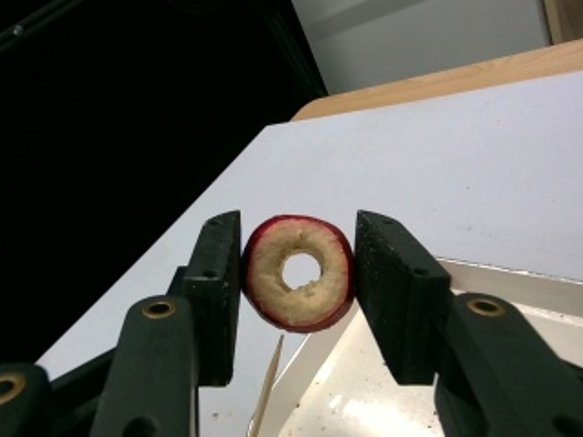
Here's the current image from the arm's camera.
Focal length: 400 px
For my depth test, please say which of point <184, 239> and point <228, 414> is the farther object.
point <184, 239>
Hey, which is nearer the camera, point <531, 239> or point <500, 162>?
point <531, 239>
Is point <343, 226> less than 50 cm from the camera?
yes
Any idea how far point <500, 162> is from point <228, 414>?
25.4 cm
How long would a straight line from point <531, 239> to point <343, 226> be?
13.5 cm
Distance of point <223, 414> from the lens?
25.0 cm
